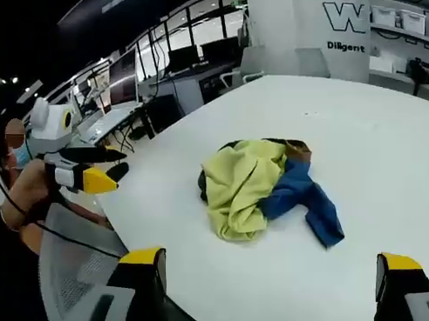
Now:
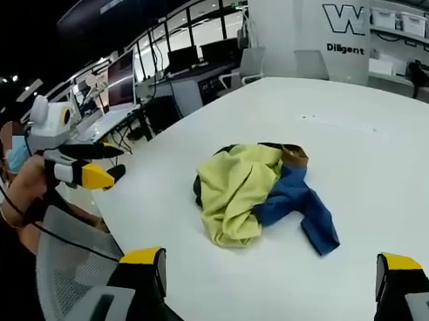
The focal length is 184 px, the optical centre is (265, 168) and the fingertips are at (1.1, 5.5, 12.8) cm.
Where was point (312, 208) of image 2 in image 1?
[316, 201]
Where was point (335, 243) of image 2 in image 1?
[340, 235]
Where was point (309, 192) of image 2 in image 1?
[313, 186]
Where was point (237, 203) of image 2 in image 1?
[243, 197]
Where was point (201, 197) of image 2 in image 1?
[206, 191]
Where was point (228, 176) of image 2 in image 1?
[233, 170]
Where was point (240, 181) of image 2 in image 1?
[245, 175]
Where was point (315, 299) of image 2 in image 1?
[320, 292]
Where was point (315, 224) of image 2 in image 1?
[319, 217]
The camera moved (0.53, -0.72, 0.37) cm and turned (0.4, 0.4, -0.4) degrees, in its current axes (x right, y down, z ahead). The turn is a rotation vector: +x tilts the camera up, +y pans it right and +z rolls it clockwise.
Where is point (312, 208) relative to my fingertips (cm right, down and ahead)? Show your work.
In image 1: (316, 201)
Lens distortion: small
Corrected for the turn = (316, 201) rotated by (-0.4, -0.4, 0.4) degrees = (314, 203)
Parallax in y = 203 − 208 = -5 px, too small to triangulate
Depth by eye ≈ 26.7 cm
Right of the camera ≈ 7.1 cm
Down from the camera ≈ 6.1 cm
Offset = (right, down, depth) − fingertips = (7.1, 6.1, 26.7) − (1.1, 5.5, 12.8) = (6.0, 0.6, 13.9) cm
Between the fingers? no
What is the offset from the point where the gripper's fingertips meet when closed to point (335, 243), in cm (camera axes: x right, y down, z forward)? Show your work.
In image 1: (340, 235)
Lens distortion: too large to triangulate
Depth by eye ≈ 23.4 cm
Right of the camera ≈ 10.0 cm
Down from the camera ≈ 10.7 cm
Offset = (right, down, depth) − fingertips = (10.0, 10.7, 23.4) − (1.1, 5.5, 12.8) = (8.9, 5.2, 10.6) cm
Between the fingers? no
